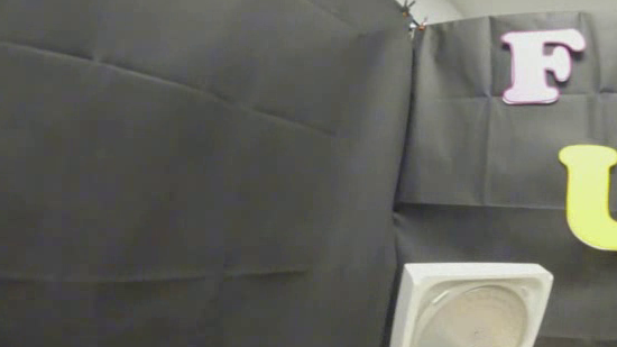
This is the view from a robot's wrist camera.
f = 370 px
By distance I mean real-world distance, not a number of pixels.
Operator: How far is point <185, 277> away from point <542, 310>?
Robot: About 69.0cm.
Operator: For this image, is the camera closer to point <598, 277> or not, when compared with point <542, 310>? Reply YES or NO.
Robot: NO.
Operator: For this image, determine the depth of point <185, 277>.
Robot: About 70.2cm.
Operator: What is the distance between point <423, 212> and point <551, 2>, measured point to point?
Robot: About 277.9cm.
